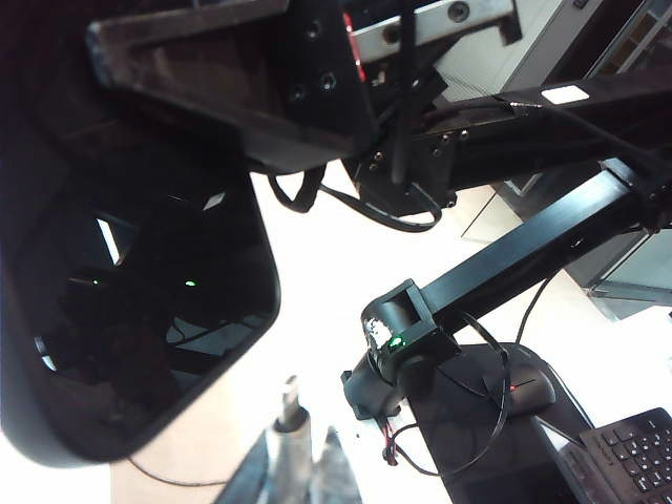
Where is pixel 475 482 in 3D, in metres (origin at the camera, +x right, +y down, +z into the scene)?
(0.134, 0.236, 0.493)

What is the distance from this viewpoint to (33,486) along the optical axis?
323 millimetres

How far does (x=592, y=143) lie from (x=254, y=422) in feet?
1.174

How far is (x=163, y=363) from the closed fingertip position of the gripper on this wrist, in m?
0.031

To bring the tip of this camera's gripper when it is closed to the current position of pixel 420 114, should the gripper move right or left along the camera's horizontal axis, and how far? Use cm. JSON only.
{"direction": "right", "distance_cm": 5.2}

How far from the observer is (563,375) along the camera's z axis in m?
0.728

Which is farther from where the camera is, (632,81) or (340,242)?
(340,242)

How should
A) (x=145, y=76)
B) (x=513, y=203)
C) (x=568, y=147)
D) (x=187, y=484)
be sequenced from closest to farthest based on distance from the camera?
(x=145, y=76), (x=568, y=147), (x=187, y=484), (x=513, y=203)

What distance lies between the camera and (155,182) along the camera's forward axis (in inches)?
3.80

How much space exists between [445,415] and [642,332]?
0.433 metres

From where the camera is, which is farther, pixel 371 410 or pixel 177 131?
pixel 371 410

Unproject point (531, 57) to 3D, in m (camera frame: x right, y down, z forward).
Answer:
(1.056, -1.109, 2.710)

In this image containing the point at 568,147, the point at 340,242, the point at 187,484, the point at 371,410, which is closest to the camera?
the point at 568,147

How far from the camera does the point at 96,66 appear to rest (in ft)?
0.268

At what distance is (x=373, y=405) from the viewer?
492 millimetres

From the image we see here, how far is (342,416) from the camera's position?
49.2 centimetres

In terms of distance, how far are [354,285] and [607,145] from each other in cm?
41.1

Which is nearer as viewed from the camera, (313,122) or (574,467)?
(313,122)

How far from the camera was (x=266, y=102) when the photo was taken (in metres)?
0.139

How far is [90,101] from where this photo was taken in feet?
0.272

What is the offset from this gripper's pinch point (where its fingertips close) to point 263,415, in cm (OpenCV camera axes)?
(-6.8, 11.5, 35.5)

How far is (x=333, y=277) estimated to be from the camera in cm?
66.8

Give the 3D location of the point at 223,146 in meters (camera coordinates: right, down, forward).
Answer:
(-0.031, -0.027, 0.120)

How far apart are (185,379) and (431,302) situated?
13.85 inches

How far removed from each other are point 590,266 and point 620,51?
3.860ft

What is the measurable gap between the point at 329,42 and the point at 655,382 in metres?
0.778

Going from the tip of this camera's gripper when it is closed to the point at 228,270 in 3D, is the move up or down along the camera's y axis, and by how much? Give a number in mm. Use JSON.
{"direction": "up", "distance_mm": 34}
